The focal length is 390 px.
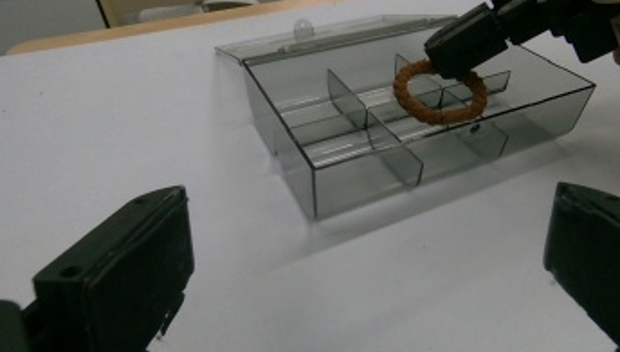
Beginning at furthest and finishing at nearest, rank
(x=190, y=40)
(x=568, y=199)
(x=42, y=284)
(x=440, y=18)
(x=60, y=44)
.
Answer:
1. (x=60, y=44)
2. (x=190, y=40)
3. (x=440, y=18)
4. (x=568, y=199)
5. (x=42, y=284)

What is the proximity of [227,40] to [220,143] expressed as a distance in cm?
16.8

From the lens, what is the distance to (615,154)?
24.1cm

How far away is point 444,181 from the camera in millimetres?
229

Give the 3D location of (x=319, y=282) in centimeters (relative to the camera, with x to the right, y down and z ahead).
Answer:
(0.5, 5.0, 18.3)

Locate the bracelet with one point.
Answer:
(440, 118)

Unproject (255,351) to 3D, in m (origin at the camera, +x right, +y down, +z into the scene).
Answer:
(-0.022, 0.072, 0.160)

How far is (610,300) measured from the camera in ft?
0.237

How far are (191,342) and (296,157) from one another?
0.307ft

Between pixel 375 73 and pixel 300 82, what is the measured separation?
6.3cm

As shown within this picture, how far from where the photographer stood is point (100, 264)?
0.063m

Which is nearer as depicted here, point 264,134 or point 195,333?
point 195,333

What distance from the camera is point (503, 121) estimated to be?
0.209m

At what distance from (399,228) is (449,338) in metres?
0.061

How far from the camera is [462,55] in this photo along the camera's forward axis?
215 mm

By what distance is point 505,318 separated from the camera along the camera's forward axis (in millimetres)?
165

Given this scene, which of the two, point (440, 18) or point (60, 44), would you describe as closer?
point (440, 18)

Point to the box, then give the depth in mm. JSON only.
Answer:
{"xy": [350, 172], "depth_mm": 186}

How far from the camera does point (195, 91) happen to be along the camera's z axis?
31.9cm
